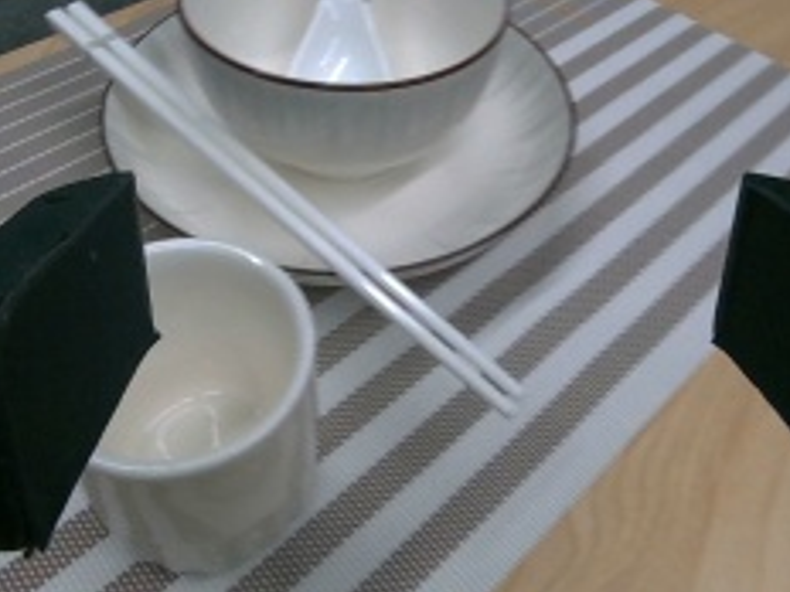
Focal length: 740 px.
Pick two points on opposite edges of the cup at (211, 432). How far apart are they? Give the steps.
Physical span ≈ 8.5 cm
Opposite edges: (176, 571), (257, 258)
Span in the image = √((257 − 176)² + (571 − 258)²) = 323 px
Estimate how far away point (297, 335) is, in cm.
17.5
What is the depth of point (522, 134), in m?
0.301
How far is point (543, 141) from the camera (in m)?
0.291
